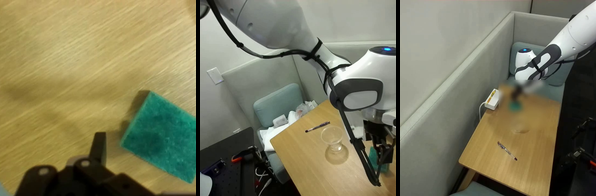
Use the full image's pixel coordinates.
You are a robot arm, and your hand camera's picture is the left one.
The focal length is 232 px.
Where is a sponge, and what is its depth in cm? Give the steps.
Pixel: (171, 138)
Opposite edges: (150, 164), (183, 109)
Apparent size = √((183 − 150)² + (164 − 109)²) = 64 px
Physical size ≈ 6.2 cm
Depth = focal length × physical size ÷ apparent size = 232 × 6.2 ÷ 64 = 22.5 cm
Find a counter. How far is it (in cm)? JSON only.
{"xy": [53, 47], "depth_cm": 22.2}
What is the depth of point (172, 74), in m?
0.23
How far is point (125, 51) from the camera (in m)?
0.23
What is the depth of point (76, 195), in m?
0.12
